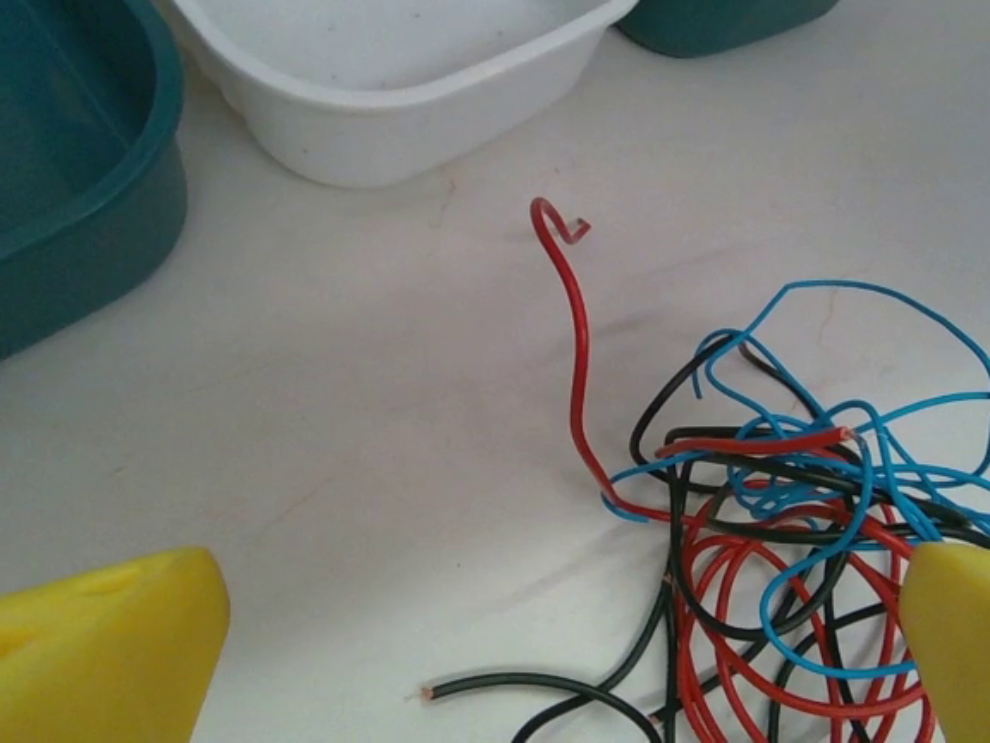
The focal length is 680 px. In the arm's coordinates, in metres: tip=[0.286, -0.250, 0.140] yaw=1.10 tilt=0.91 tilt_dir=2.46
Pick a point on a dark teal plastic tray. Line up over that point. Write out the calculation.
Dark teal plastic tray: at (93, 191)
Where the gripper would land: (452, 614)
Offset right in the picture: about -0.098 m
Offset up in the picture: about 0.088 m
Picture right, in the arm's axes = (cos(yaw), sin(yaw)) = (cos(1.10), sin(1.10)) = (0.454, 0.891)
Picture up, in the arm's axes = (-sin(yaw), cos(yaw)) = (-0.891, 0.454)
Move = offset right * picture right + offset up * picture up = -0.098 * (0.454, 0.891) + 0.088 * (-0.891, 0.454) = (-0.123, -0.047) m
New position = tip + move = (0.286, -0.250) + (-0.123, -0.047) = (0.163, -0.297) m
Distance to move = sqrt((-0.123)^2 + (-0.047)^2) = 0.132 m
Lined up before the move (within 0.02 m)? 0.132 >= 0.02, so no
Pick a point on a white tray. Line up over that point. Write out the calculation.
White tray: at (375, 47)
Where the gripper would land: (452, 614)
Offset right in the picture: about -0.045 m
Offset up in the picture: about 0.209 m
Picture right, in the arm's axes = (cos(yaw), sin(yaw)) = (cos(1.10), sin(1.10)) = (0.454, 0.891)
Picture up, in the arm's axes = (-sin(yaw), cos(yaw)) = (-0.891, 0.454)
Move = offset right * picture right + offset up * picture up = -0.045 * (0.454, 0.891) + 0.209 * (-0.891, 0.454) = (-0.207, 0.055) m
New position = tip + move = (0.286, -0.250) + (-0.207, 0.055) = (0.079, -0.195) m
Distance to move = sqrt((-0.207)^2 + 0.055^2) = 0.214 m
Lined up before the move (within 0.02 m)? 0.214 >= 0.02, so no
